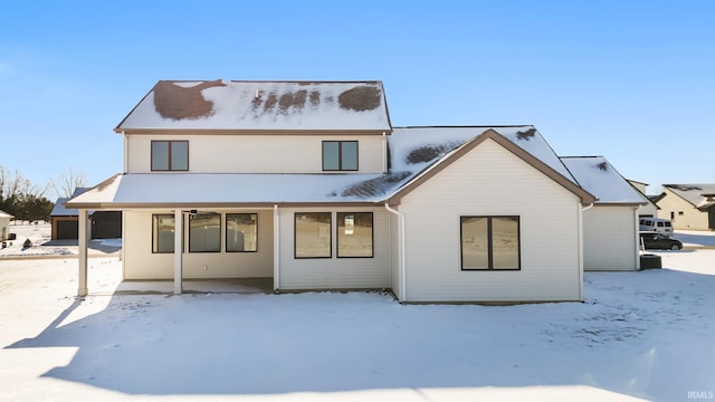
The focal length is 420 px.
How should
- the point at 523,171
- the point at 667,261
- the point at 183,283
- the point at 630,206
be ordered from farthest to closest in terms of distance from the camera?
the point at 667,261 → the point at 630,206 → the point at 183,283 → the point at 523,171

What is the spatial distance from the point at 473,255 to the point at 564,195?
3113 mm

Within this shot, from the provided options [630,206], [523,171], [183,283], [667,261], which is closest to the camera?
[523,171]

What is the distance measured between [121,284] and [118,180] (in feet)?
12.2

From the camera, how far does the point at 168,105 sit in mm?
16703

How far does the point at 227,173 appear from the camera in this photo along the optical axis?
50.7ft

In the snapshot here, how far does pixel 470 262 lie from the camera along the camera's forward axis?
39.2 feet

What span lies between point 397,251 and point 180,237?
6.83 meters

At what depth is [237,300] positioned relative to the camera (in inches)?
487

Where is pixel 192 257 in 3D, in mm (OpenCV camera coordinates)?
(-6185, 2117, 15727)

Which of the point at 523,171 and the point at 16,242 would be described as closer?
the point at 523,171

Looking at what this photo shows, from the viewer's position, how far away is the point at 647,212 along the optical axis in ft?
123

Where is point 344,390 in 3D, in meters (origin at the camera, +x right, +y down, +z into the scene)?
(-0.19, 2.85, 6.32)

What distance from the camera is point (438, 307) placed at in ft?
37.6

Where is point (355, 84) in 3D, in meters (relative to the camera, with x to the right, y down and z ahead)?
(-0.08, -5.24, 18.81)

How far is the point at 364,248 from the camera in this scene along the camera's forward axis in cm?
1412

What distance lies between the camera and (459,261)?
11.9m

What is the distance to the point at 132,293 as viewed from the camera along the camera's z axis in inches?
529

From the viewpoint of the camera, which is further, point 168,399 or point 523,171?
point 523,171

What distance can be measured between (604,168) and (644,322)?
1274 centimetres

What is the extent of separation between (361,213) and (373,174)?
2064 mm

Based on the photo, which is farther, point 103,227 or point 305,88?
point 103,227

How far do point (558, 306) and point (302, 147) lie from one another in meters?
9.93
